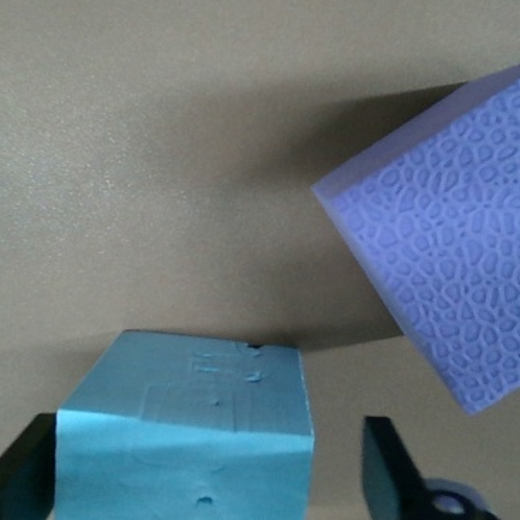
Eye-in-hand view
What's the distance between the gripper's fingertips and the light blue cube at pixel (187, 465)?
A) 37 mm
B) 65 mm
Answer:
A
